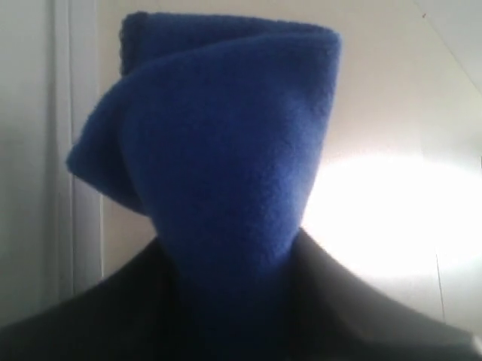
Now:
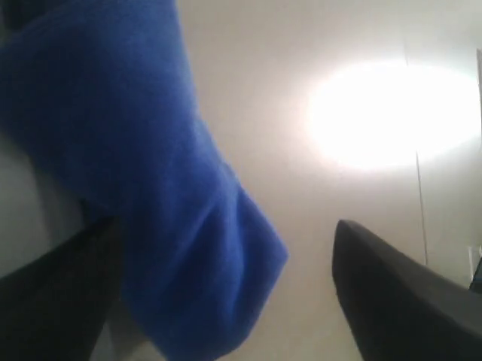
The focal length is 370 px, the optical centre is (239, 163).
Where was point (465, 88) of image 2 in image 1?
[474, 192]
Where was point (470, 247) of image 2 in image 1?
out of view
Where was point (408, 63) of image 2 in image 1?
[425, 163]
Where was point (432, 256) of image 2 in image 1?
out of view
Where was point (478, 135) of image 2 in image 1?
out of view
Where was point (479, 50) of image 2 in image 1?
out of view
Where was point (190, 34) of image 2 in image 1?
hidden
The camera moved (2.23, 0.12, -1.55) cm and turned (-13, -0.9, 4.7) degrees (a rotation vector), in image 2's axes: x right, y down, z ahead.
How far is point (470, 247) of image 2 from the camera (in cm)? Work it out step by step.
Match in image 1: out of view, so can't triangulate
Depth ≈ 63.3 cm
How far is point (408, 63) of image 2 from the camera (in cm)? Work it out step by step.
Match in image 1: (425, 163)
Lens distortion: small
Without the rotation = (425, 163) rotated by (13, 0.9, -4.7) degrees = (434, 61)
Parallax in x = 434 - 408 = 26 px
Pixels from centre = 434 - 239 = 195 px
Depth = (focal length × move right - pixels from centre × move ahead) / parallax = (370 × 2.23 - 195 × (-1.55)) / 26 = (825.1 - (-302.25)) / 26 = 1127.35 / 26 = 43.4 cm
